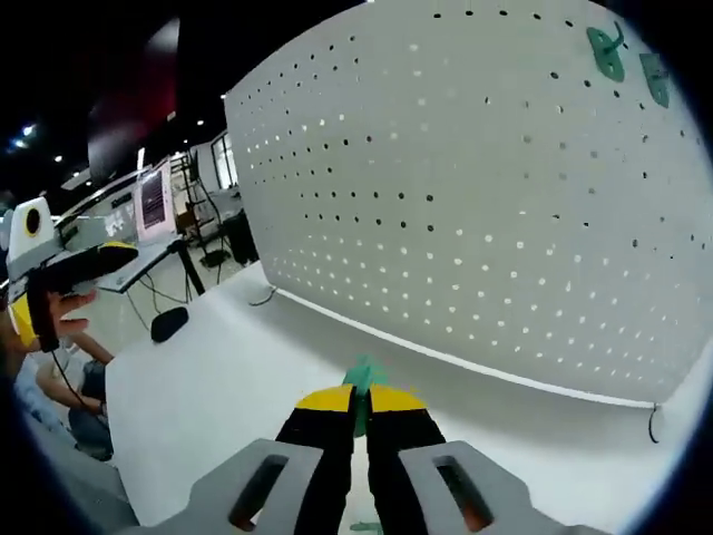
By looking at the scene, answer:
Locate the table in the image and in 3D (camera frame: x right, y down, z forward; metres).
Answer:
(223, 389), at (-0.175, 0.145, 0.238)

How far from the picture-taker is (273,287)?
0.440 m

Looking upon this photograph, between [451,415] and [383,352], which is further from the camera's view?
[383,352]

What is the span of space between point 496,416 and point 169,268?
428.1cm

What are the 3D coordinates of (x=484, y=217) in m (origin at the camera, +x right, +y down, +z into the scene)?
(0.093, -0.044, 0.156)

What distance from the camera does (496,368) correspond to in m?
0.212

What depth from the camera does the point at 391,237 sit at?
0.218 meters

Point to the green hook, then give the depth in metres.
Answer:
(358, 377), 0.124 metres

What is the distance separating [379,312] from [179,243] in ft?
1.998

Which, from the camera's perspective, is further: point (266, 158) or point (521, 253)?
point (266, 158)

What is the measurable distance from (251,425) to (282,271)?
0.247 metres

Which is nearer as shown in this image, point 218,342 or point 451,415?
point 451,415

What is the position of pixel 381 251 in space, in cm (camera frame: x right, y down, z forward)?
(2.1, -2.4, 23.3)

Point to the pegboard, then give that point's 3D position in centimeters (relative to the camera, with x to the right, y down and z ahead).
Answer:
(479, 213), at (9.0, -4.7, 15.7)

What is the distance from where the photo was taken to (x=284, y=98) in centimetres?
20.0

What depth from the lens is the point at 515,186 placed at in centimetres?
13.0

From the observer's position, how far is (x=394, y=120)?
0.156 metres

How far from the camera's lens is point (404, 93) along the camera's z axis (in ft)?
0.452

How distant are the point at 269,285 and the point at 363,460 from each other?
1.209 ft

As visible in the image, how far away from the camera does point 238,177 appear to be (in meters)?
0.330
